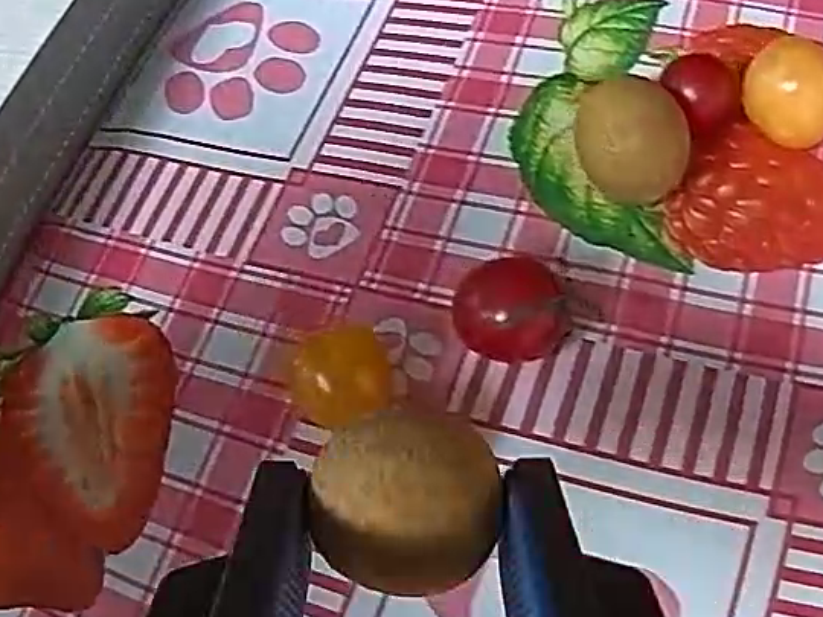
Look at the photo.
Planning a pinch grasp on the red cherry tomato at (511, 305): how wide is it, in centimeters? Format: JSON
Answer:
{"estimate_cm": 2.2}
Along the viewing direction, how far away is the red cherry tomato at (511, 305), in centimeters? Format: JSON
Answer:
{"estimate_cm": 17.9}
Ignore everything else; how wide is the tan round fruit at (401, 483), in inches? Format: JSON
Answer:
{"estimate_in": 0.9}
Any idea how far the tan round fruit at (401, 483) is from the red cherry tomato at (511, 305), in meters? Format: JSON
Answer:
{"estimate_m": 0.075}
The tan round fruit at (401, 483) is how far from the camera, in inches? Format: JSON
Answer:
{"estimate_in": 4.3}
